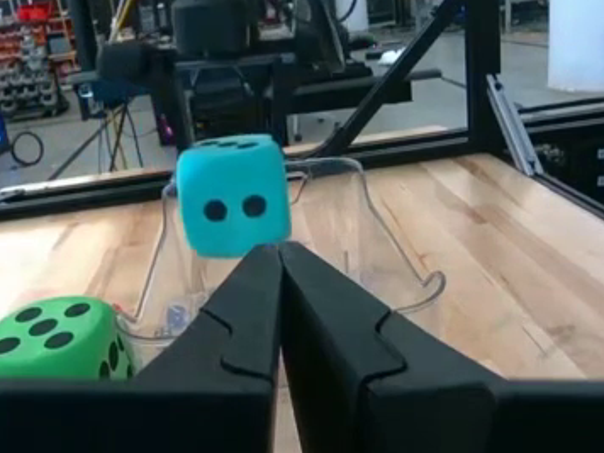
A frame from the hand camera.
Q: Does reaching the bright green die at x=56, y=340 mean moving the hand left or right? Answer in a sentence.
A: Pretty sure it's left.
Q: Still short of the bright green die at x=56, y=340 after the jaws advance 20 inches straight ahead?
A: Nope
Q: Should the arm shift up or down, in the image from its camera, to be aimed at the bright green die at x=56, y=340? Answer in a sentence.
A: Head down to aim at the bright green die at x=56, y=340.
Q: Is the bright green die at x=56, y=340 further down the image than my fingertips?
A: Yep.
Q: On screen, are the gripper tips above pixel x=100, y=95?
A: Nope.
